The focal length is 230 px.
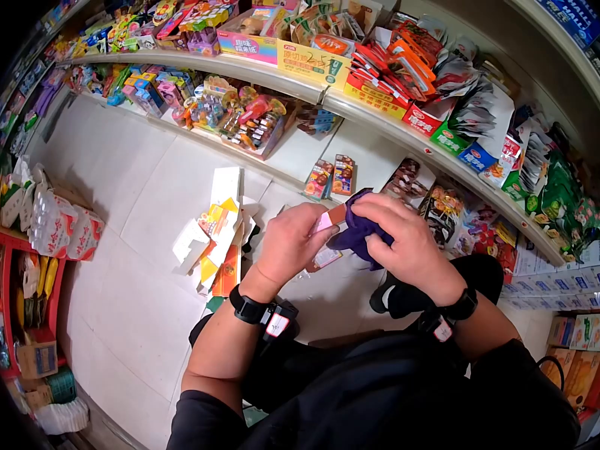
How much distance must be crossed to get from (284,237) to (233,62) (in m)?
0.46

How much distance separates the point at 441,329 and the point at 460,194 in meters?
0.71

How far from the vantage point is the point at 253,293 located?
0.32 meters

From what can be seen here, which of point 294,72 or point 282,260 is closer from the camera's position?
point 282,260

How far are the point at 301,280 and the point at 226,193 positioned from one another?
46.5 cm

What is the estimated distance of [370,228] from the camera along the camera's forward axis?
27.3 centimetres

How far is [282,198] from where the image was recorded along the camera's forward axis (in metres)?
0.97

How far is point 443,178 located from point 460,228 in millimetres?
204

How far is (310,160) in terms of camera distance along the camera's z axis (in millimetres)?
929

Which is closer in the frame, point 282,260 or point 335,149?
point 282,260

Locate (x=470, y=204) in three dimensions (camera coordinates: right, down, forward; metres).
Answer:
(0.720, -0.091, 0.784)

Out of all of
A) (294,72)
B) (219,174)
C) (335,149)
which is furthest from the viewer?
(219,174)

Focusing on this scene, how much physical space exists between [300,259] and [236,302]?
117 mm

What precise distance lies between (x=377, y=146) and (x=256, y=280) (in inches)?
28.76

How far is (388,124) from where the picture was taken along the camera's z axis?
1.371ft

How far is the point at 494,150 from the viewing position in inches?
13.16

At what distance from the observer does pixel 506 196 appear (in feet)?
1.22

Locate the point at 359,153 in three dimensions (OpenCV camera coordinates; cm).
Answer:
(22.1, -27.1, 81.8)

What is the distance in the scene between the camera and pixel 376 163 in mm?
802

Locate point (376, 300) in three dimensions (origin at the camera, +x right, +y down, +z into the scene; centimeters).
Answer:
(29.4, 29.4, 82.6)

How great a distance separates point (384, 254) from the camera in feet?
0.87

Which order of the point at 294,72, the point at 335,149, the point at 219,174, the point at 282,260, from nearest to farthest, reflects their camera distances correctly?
the point at 282,260, the point at 294,72, the point at 335,149, the point at 219,174

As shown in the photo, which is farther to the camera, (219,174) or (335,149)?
(219,174)
